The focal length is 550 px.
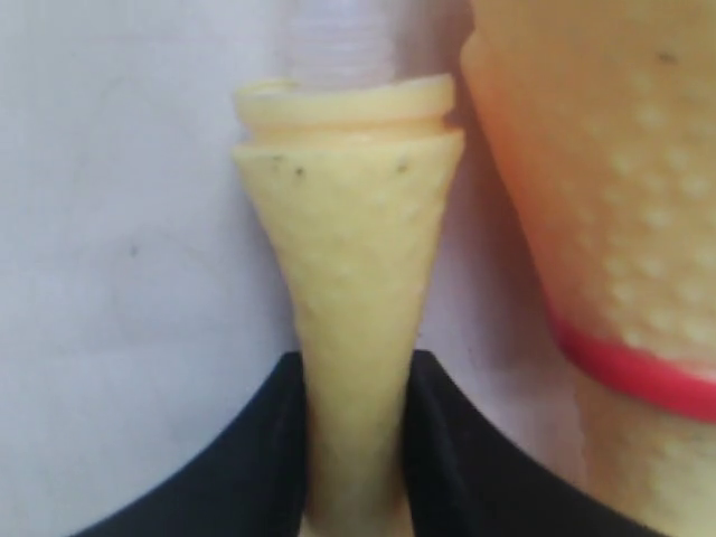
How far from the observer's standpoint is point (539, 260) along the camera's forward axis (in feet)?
0.290

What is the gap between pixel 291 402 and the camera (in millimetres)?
94

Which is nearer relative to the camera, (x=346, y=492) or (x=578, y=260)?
(x=578, y=260)

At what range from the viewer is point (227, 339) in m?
0.124

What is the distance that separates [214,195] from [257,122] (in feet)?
0.127

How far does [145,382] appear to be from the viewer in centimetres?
12.5

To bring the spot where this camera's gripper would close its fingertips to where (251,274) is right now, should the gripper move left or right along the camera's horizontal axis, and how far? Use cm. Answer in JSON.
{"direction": "left", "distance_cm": 2.3}

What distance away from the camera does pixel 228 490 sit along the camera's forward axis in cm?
6.9

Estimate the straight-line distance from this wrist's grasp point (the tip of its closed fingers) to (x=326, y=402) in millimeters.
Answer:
24

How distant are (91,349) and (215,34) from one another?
0.238ft

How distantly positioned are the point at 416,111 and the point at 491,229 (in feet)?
0.154

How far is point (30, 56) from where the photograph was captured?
108mm

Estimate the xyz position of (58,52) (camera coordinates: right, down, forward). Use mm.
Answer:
(-58, -38, 108)

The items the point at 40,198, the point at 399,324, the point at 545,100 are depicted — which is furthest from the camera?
the point at 40,198

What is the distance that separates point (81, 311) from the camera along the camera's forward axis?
0.393 ft

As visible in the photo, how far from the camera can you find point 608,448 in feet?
0.292

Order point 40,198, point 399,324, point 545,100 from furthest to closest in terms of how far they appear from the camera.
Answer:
point 40,198
point 399,324
point 545,100

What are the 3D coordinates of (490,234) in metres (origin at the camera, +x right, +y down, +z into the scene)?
(0.029, -0.002, 0.118)

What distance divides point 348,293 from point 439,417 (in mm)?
25

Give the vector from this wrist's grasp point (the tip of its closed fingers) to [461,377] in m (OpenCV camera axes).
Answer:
(0.024, -0.002, 0.004)

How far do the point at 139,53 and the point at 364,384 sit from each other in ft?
0.253

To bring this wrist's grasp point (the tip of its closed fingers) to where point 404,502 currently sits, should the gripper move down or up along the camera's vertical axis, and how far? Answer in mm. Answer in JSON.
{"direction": "down", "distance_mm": 19}

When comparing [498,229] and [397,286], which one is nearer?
[397,286]

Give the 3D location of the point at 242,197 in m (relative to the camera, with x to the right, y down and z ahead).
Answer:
(-0.024, -0.010, 0.117)

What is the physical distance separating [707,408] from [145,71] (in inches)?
4.37

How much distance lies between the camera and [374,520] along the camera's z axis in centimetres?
10.6
